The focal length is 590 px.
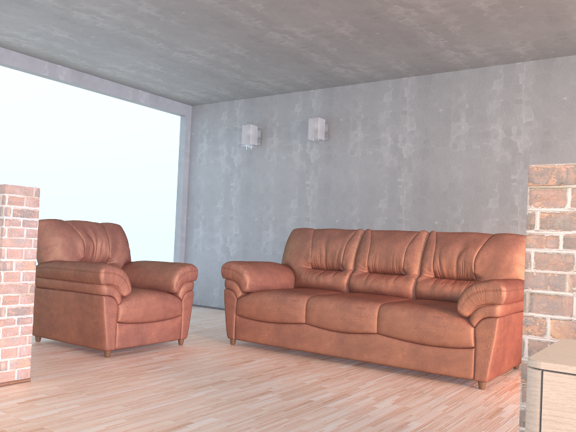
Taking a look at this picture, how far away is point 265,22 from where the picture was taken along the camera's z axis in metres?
4.49

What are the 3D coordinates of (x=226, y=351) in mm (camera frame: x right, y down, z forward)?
(-452, 998, 4324)

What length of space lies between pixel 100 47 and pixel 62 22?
60cm

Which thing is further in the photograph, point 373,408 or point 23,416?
point 373,408

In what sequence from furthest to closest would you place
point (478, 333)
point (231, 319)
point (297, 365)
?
point (231, 319), point (297, 365), point (478, 333)

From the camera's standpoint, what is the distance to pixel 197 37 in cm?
487

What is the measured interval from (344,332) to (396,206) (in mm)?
2039

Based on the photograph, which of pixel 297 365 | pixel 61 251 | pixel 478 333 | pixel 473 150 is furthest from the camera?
pixel 473 150

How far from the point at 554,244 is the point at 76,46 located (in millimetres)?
4742

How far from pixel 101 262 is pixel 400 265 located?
234 centimetres

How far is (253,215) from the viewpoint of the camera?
6.73 m

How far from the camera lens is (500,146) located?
5251 mm

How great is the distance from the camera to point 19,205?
10.2 ft

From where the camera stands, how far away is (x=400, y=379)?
3685 millimetres

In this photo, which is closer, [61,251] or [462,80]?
[61,251]

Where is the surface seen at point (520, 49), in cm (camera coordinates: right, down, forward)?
(188, -135, 487)

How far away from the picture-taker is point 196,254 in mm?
7191

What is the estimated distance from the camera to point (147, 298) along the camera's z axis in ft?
13.6

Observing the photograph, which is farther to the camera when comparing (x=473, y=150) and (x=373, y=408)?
(x=473, y=150)

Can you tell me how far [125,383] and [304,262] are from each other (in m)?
2.18

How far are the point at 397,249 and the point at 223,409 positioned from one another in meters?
2.24

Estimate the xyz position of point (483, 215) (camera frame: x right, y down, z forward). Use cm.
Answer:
(173, 0, 529)

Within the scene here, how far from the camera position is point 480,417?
2.93 meters
